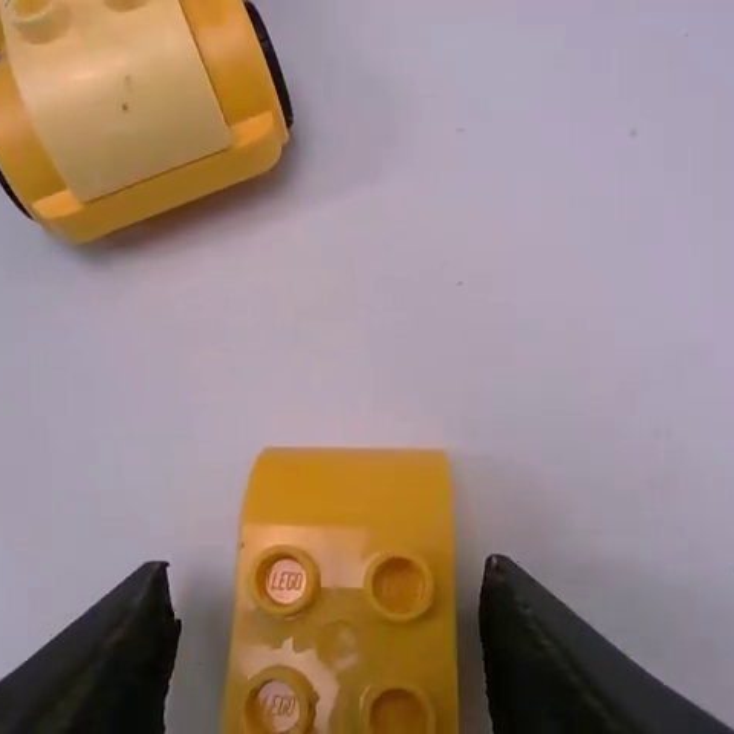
In the camera's picture, would you move the gripper up or down to point at the curved yellow brick located at (344, 528)?
Answer: up
